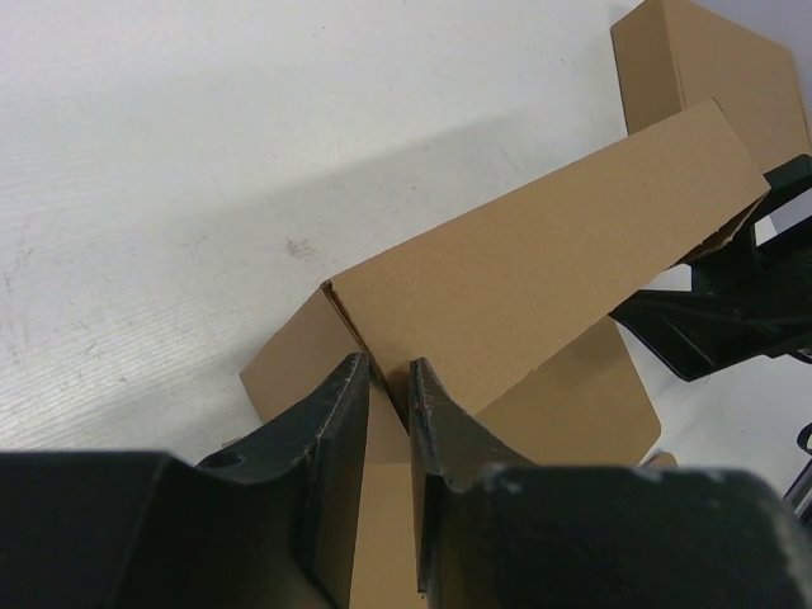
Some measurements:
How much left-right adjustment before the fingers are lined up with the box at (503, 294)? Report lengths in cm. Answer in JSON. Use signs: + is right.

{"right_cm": 3.9}

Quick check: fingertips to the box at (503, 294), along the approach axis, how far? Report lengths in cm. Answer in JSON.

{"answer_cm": 3.3}

